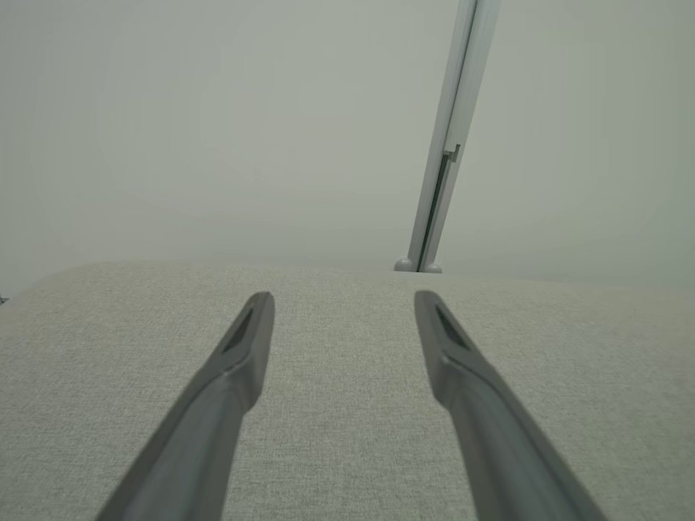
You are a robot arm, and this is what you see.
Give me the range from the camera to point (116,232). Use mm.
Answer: 775 millimetres
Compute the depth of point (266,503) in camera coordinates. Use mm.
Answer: 197 millimetres
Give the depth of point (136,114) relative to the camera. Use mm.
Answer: 674 millimetres
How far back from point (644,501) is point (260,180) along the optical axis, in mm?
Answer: 527 millimetres
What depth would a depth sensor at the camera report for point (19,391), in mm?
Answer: 254 millimetres
